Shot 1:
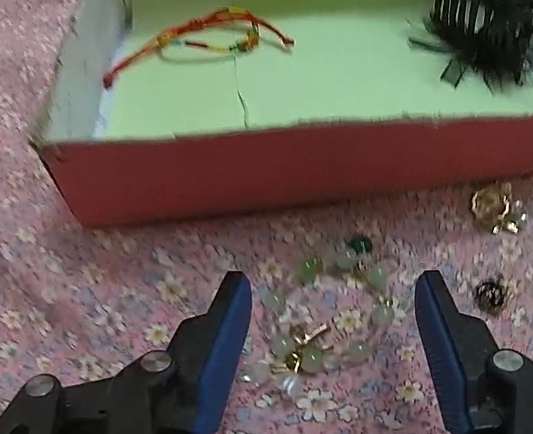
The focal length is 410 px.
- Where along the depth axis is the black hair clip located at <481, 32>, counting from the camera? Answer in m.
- 0.201 meters.
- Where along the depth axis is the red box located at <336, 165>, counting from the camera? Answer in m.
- 0.132 meters.
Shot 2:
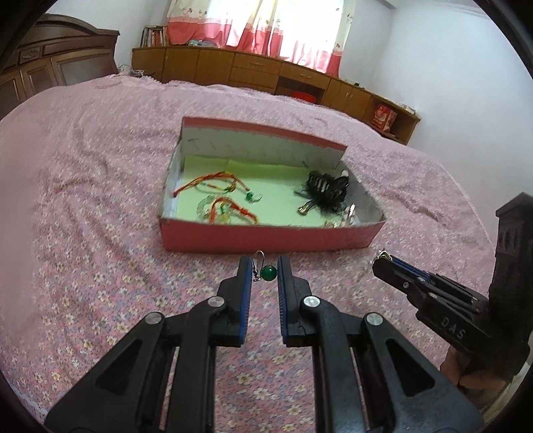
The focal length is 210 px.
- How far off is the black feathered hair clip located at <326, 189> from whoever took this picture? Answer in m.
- 0.302 meters.
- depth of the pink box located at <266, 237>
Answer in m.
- 0.195 meters.
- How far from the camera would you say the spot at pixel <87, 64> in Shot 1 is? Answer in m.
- 0.167 meters.
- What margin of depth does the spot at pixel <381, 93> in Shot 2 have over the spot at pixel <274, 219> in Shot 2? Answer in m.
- 1.759 meters.
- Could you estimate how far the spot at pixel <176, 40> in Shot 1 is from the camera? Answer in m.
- 0.216 meters.
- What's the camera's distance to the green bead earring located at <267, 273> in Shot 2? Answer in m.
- 0.114 meters.
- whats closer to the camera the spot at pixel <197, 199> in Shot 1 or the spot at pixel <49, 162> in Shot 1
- The spot at pixel <49, 162> in Shot 1.
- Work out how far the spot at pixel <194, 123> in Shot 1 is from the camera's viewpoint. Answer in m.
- 0.180 meters.
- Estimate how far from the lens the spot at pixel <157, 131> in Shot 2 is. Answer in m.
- 0.358 meters.
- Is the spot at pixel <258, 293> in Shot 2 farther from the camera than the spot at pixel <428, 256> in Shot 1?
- Yes.
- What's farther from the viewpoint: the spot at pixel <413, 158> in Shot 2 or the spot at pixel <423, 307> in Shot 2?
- The spot at pixel <413, 158> in Shot 2.
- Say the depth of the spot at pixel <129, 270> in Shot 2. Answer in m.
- 0.158 meters.
